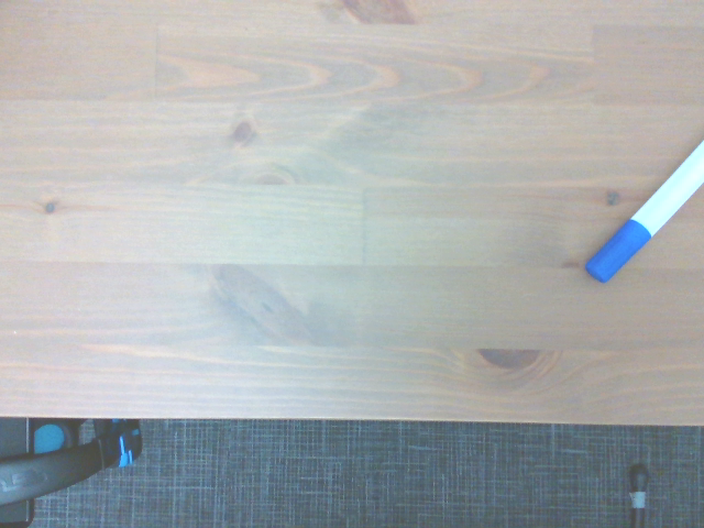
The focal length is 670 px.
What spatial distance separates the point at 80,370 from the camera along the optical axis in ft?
1.188

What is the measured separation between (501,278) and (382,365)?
8.0 centimetres

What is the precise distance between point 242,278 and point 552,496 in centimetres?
81.6

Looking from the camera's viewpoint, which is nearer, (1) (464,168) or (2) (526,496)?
(1) (464,168)

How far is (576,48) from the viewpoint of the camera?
1.202 feet

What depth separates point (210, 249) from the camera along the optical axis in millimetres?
363

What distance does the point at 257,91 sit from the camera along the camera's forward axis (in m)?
0.367

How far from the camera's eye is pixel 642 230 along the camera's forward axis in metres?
0.350

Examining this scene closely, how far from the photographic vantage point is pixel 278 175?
36.5cm

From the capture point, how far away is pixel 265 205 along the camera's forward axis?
0.364 meters

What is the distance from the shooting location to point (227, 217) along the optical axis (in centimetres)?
36.4

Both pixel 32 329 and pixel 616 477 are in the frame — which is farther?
pixel 616 477

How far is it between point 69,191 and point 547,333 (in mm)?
270

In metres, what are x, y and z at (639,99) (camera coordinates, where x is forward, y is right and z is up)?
(0.365, 0.155, 0.086)

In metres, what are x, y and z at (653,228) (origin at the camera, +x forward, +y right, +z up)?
(0.351, 0.157, 0.016)

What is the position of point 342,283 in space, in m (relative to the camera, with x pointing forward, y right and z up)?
(0.363, -0.006, -0.014)

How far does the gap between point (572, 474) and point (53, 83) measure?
0.914 meters

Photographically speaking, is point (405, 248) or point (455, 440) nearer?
point (405, 248)

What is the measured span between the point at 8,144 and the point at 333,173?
178 mm

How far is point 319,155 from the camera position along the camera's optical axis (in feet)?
1.198

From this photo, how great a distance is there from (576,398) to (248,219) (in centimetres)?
20.2
